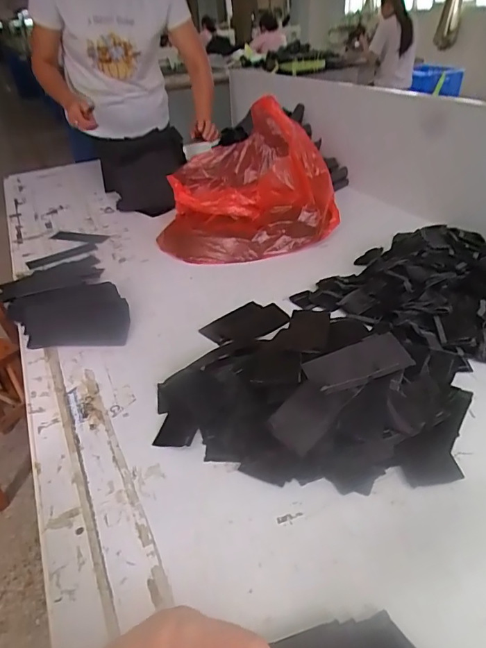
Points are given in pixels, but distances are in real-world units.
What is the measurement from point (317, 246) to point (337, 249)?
4.3 centimetres

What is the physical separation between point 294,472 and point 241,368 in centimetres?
16.1

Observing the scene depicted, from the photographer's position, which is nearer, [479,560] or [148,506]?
[479,560]

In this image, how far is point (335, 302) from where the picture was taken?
0.74 meters

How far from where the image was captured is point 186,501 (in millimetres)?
458

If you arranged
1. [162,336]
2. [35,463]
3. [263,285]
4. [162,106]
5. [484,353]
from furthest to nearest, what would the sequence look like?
[162,106]
[263,285]
[162,336]
[484,353]
[35,463]

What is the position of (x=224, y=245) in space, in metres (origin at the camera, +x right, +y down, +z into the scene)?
(-0.037, -0.159, 0.900)

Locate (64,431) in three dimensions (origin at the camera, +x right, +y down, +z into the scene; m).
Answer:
(-0.220, 0.133, 0.550)

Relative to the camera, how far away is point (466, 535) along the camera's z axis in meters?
0.41

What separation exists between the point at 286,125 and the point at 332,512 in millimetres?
811

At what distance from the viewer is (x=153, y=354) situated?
0.67 meters

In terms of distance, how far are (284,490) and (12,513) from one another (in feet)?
4.05

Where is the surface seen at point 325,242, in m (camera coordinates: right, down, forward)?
(0.170, -0.169, 0.920)

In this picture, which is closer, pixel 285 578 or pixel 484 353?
pixel 285 578

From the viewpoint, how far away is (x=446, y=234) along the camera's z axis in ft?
2.44

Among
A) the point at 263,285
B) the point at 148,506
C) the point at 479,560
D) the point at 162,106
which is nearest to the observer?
the point at 479,560

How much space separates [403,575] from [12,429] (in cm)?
157.0

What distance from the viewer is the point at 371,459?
0.47 m

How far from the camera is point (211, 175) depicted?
3.586ft

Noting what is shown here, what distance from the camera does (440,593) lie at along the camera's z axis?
0.37 meters

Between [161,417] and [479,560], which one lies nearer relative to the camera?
[479,560]

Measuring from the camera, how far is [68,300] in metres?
0.79

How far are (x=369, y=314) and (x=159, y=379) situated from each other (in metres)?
0.34
